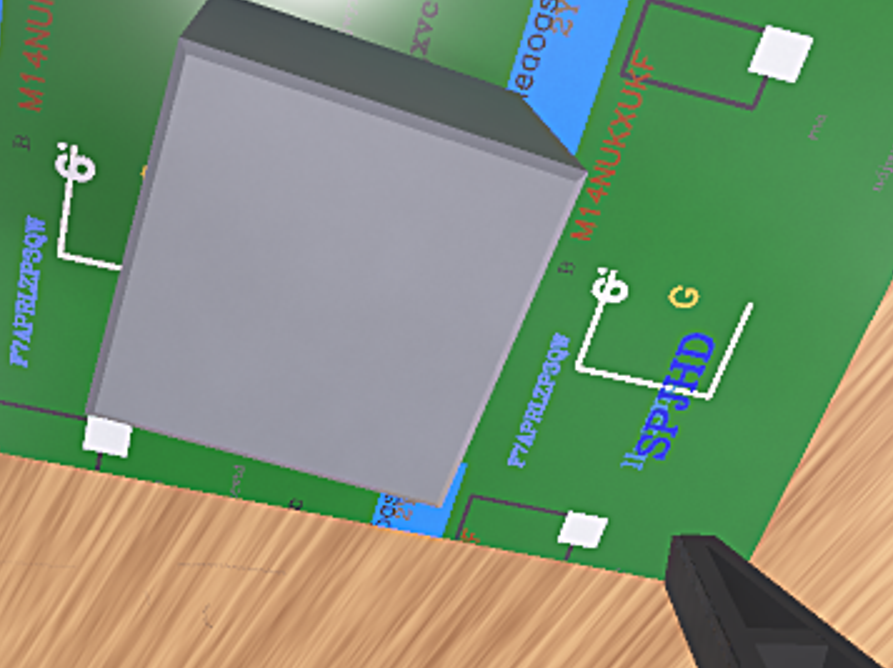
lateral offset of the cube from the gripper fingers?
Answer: right: 0.6cm
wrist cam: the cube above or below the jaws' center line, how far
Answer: up: 2.4cm
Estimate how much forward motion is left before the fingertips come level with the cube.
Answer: 3.0cm
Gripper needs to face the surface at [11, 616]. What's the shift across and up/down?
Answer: left: 7.1cm; down: 9.1cm
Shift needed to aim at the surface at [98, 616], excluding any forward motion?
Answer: left: 5.1cm; down: 9.1cm
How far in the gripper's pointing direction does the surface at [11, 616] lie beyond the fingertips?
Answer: 9.4cm
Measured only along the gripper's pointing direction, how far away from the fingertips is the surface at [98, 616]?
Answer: 9.5cm
